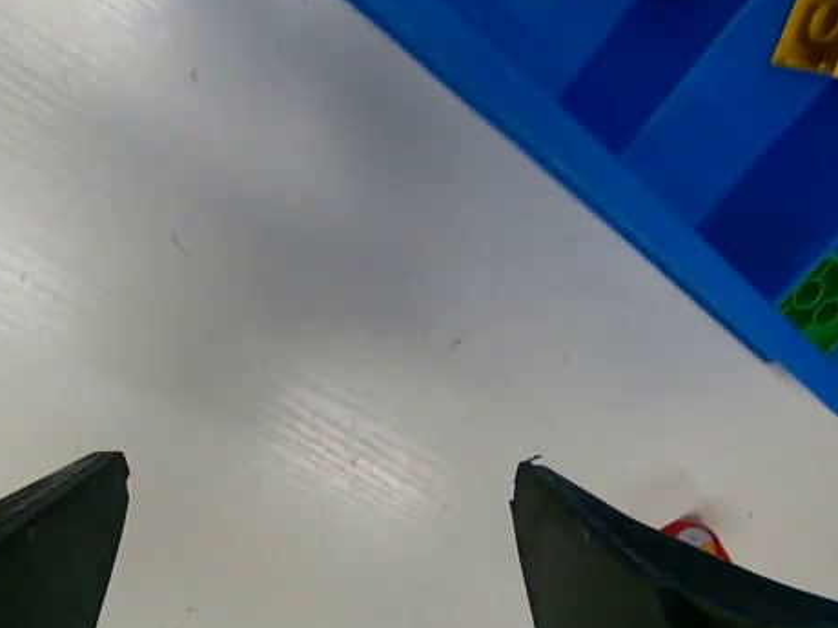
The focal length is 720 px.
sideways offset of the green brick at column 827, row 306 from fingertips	201mm to the right
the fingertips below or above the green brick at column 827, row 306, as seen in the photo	below
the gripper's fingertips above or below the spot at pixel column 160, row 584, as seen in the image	above
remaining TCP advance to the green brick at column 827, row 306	129mm
